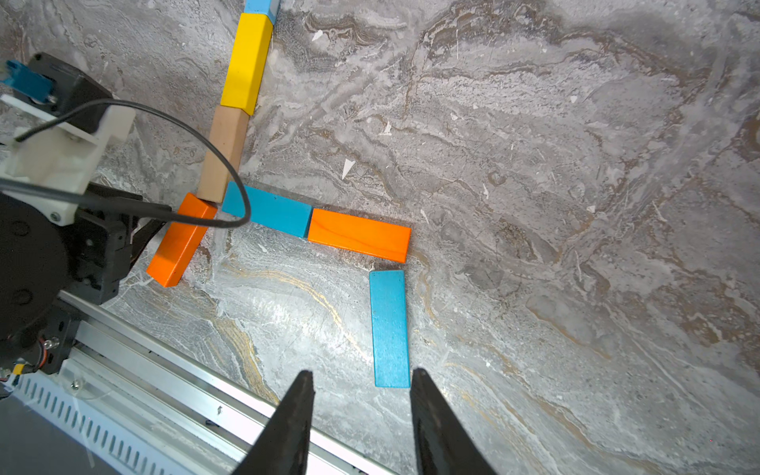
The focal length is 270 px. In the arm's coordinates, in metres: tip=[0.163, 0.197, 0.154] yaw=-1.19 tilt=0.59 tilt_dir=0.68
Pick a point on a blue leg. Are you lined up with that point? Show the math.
Blue leg: pixel (389, 328)
Spot straight below the gripper: (397, 315)
Gap right in the picture ≈ -0.008 m
Gap up in the picture ≈ -0.011 m
Picture right, in the arm's axes = (cos(yaw), sin(yaw)) = (cos(-1.19), sin(-1.19)) = (0.372, -0.928)
Picture up, in the arm's axes = (-sin(yaw), cos(yaw)) = (0.928, 0.372)
Move = gap right × picture right + gap up × picture up = -0.008 × (0.372, -0.928) + (-0.011) × (0.928, 0.372) = (-0.013, 0.003) m
New position = tip + move = (0.163, 0.197) + (-0.013, 0.003) = (0.150, 0.200) m
Distance to move = √((-0.013)² + 0.003²) = 0.013 m
Lined up (within 0.02 m)? 0.013 < 0.02, so yes
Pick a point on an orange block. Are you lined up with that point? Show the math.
Orange block: pixel (180, 241)
Spot straight below the gripper: (397, 315)
Gap right in the picture ≈ -0.216 m
Gap up in the picture ≈ 0.060 m
Picture right, in the arm's axes = (cos(yaw), sin(yaw)) = (cos(-1.19), sin(-1.19)) = (0.372, -0.928)
Picture up, in the arm's axes = (-sin(yaw), cos(yaw)) = (0.928, 0.372)
Move = gap right × picture right + gap up × picture up = -0.216 × (0.372, -0.928) + 0.060 × (0.928, 0.372) = (-0.025, 0.223) m
New position = tip + move = (0.163, 0.197) + (-0.025, 0.223) = (0.138, 0.420) m
Distance to move = √((-0.025)² + 0.223²) = 0.224 m
Lined up (within 0.02 m)? 0.224 ≥ 0.02, so no
